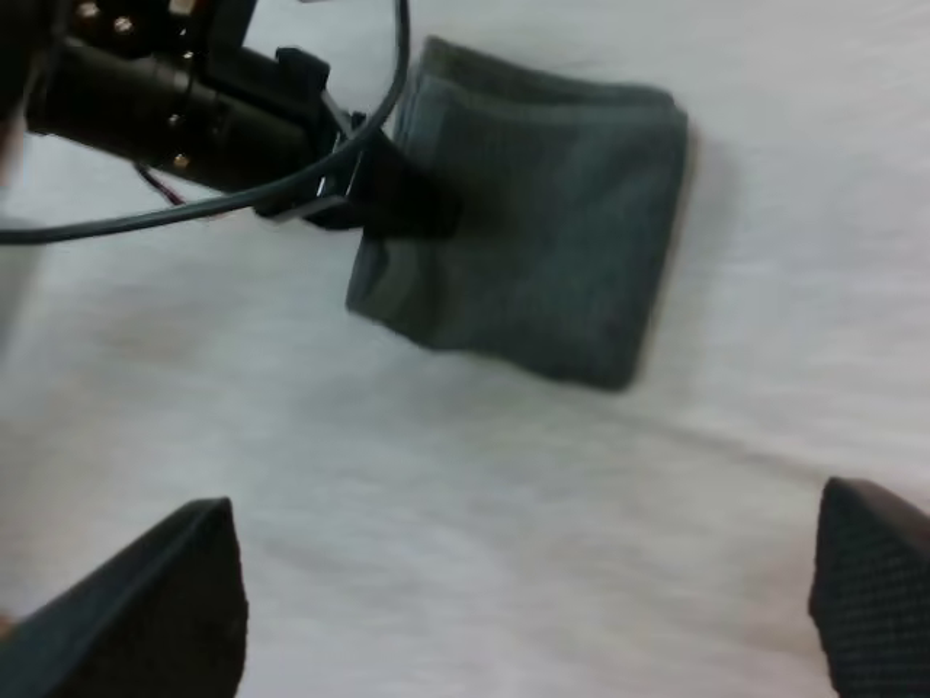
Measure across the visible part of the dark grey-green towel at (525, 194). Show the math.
True span ≈ 16.0 cm
Opposite edges: (487, 353), (554, 78)
Apparent span = √((554 − 487)² + (353 − 78)²) = 283 px
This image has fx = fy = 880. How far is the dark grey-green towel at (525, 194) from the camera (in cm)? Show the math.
Depth = focal length × true span / apparent span = 880 × 16.0 / 283 = 49.8 cm
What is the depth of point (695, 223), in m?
0.434
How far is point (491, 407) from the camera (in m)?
0.451
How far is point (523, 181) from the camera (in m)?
0.474
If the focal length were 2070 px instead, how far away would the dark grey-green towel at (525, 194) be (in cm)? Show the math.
Depth = focal length × true span / apparent span = 2070 × 16.0 / 283 = 117.0 cm
